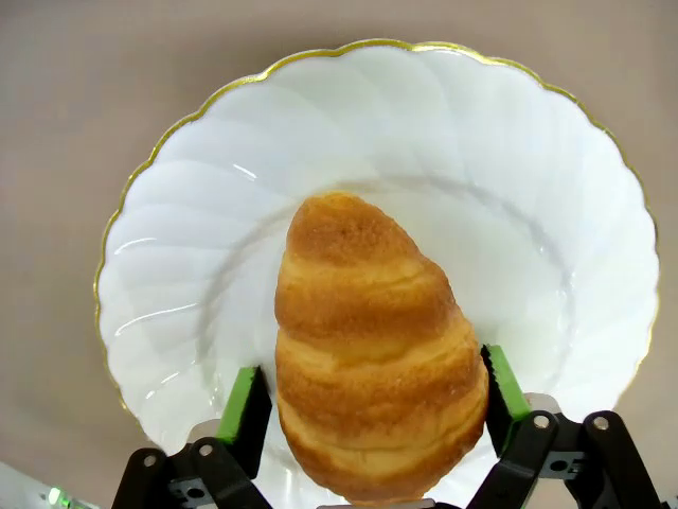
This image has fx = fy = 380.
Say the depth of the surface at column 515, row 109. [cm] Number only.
9.3
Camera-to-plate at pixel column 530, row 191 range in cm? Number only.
10.5
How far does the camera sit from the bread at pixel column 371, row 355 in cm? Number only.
9.6
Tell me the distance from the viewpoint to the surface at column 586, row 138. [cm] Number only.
9.5
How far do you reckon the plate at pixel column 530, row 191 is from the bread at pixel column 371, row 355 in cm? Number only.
6.8
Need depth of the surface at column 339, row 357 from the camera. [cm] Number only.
9.6
